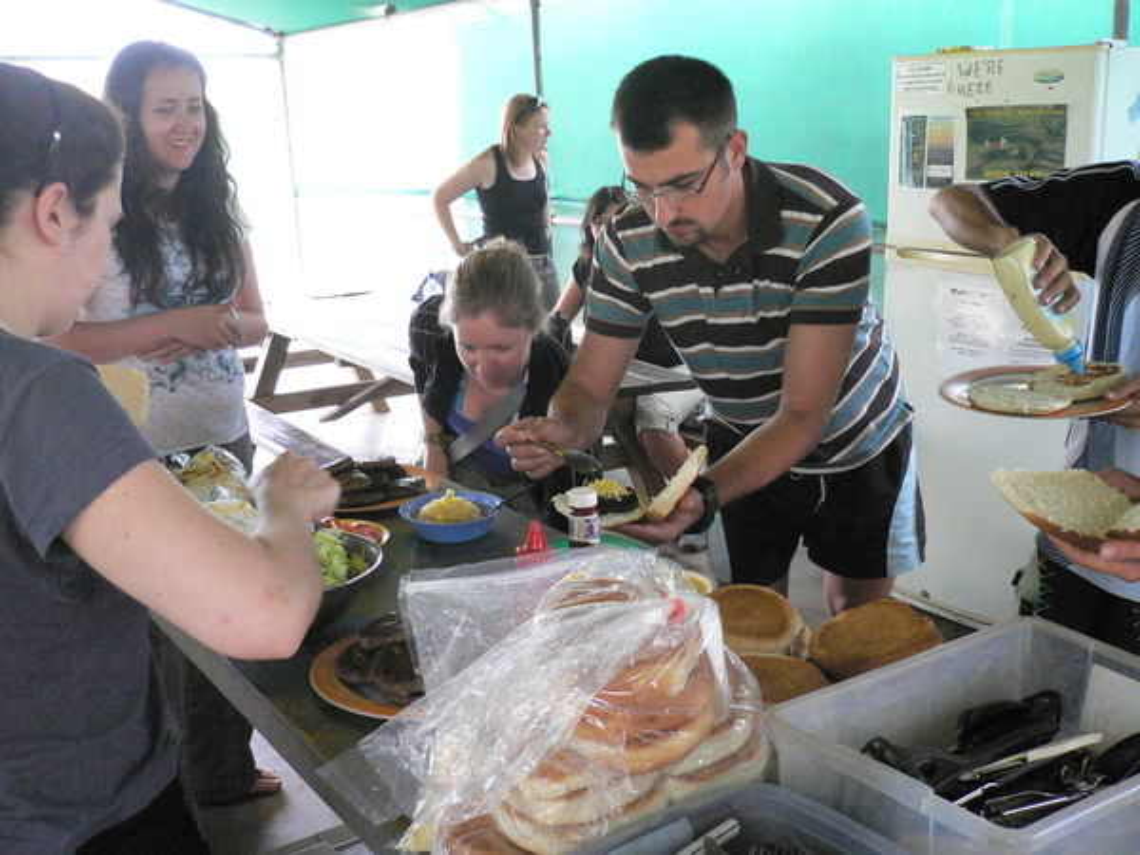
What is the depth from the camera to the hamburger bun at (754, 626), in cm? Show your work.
Opposite edges: (722, 629), (809, 629)
Real size across the line of sight ≈ 12.9 cm
Apparent size = 809 - 722 = 87 px
Focal length ≈ 1030 px
Depth = focal length × real size / apparent size = 1030 × 12.9 / 87 = 152.7 cm
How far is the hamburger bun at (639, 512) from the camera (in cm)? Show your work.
Opposite edges: (554, 507), (707, 454)
Real size across the line of sight ≈ 29.9 cm
Apparent size = √((707 - 554)² + (507 - 454)²) = 162 px
Depth = focal length × real size / apparent size = 1030 × 29.9 / 162 = 190.1 cm
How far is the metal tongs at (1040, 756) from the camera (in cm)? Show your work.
Opposite edges: (960, 776), (1102, 736)
Real size across the line of sight ≈ 14.9 cm
Apparent size = √((1102 - 960)² + (776 - 736)²) = 148 px
Depth = focal length × real size / apparent size = 1030 × 14.9 / 148 = 103.7 cm
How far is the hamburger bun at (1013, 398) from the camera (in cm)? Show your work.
Opposite edges: (967, 396), (1071, 402)
Real size across the line of sight ≈ 18.5 cm
Apparent size = √((1071 - 967)² + (402 - 396)²) = 104 px
Depth = focal length × real size / apparent size = 1030 × 18.5 / 104 = 183.2 cm
